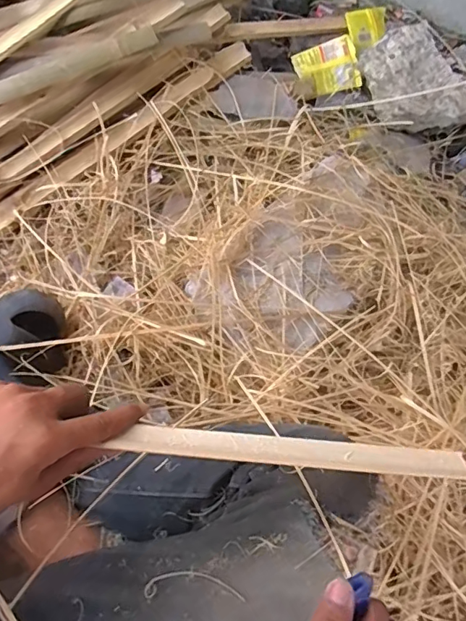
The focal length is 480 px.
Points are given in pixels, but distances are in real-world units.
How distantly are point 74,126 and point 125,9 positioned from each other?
25.1 centimetres

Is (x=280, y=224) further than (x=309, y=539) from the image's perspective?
Yes

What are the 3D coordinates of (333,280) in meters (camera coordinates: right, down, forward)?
(0.147, -0.044, 0.706)

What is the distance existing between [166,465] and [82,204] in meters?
0.420

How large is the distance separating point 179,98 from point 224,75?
0.333 feet

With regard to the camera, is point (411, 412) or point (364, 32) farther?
point (364, 32)

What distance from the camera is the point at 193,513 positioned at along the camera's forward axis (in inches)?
19.64

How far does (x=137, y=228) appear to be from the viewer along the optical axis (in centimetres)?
77.5

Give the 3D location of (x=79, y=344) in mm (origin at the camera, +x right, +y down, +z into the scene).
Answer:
(-220, 49, 691)

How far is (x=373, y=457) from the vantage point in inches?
14.13

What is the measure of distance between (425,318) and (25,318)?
0.534 meters

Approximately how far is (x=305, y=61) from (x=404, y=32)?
0.606 ft

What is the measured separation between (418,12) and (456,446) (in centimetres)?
85.7

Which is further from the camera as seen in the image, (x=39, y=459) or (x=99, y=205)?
(x=99, y=205)

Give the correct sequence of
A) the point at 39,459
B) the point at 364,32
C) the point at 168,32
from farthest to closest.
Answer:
1. the point at 364,32
2. the point at 168,32
3. the point at 39,459

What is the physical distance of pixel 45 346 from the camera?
610mm

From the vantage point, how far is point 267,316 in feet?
2.208

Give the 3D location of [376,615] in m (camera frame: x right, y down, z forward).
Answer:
(0.094, 0.201, 0.318)

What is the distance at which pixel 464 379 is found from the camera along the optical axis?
64.3 cm

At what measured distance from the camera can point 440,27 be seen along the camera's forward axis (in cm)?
97.2

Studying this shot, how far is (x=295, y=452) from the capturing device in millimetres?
355

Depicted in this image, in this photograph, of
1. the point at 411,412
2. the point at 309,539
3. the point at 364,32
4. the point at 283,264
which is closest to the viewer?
the point at 309,539

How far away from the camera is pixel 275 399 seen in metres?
0.628
